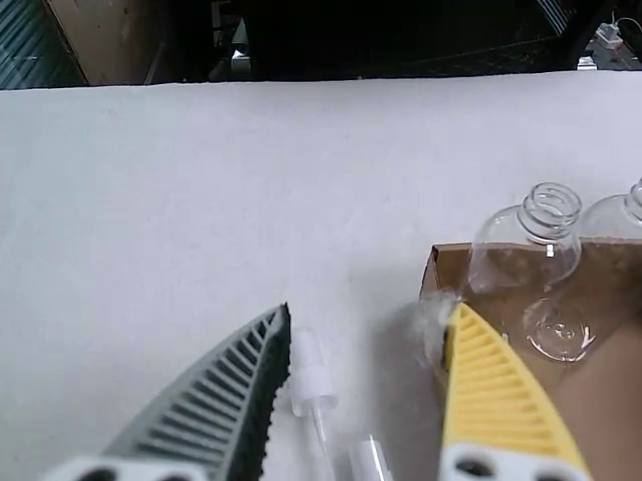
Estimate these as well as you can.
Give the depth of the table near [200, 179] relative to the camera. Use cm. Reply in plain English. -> The table near [200, 179] has a depth from the camera of 31 cm.
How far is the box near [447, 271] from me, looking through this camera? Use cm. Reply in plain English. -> The box near [447, 271] appears at a camera distance of 22 cm.
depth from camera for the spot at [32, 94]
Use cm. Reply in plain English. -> The depth of the spot at [32, 94] is 35 cm.
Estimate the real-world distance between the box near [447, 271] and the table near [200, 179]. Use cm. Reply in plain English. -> The box near [447, 271] and the table near [200, 179] sit about 17 cm from each other.
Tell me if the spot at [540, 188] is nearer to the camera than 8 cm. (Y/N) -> N
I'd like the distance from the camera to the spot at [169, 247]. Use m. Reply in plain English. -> The estimated depth of the spot at [169, 247] from the camera is 0.28 m.
